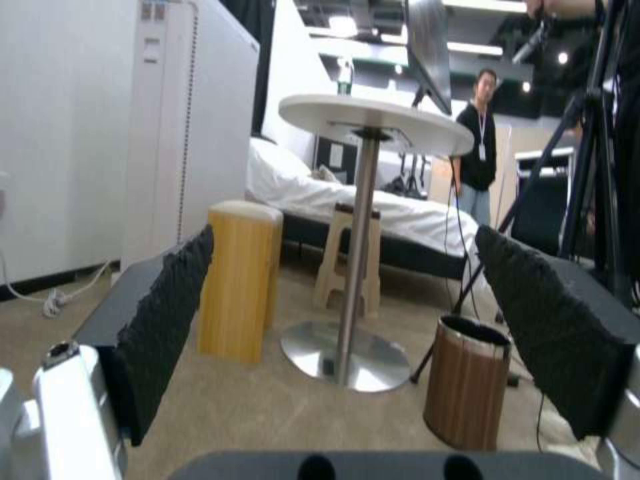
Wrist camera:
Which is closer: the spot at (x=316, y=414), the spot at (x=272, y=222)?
the spot at (x=316, y=414)
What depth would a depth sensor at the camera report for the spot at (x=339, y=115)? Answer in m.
1.10 metres
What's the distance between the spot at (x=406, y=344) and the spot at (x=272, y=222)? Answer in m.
0.87 metres
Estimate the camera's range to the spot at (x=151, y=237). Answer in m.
1.31 metres
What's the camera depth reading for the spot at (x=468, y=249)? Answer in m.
2.10 metres
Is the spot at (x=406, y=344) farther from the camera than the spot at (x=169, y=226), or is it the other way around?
the spot at (x=406, y=344)
